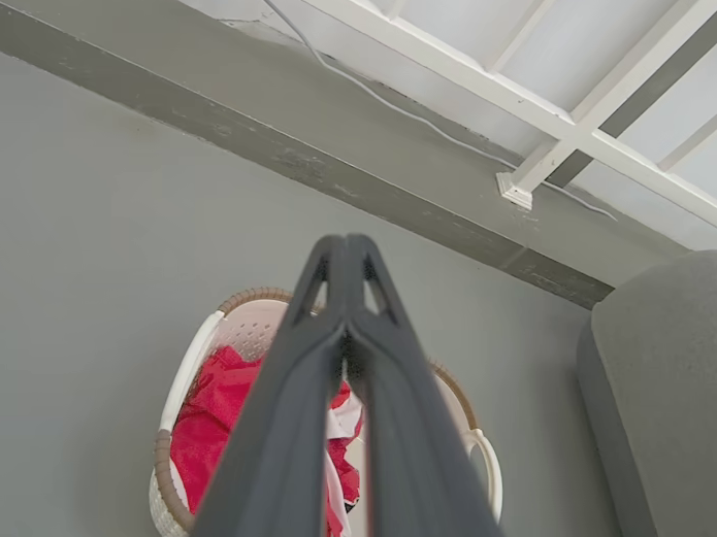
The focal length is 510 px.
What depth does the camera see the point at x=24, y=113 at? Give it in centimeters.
62.6 centimeters
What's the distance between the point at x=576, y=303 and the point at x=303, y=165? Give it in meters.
0.600 meters
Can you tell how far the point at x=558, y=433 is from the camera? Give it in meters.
0.775 meters
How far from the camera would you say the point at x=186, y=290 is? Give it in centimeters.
59.9 centimeters
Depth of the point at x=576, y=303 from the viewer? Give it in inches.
39.9 inches
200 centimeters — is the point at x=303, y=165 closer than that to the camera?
yes
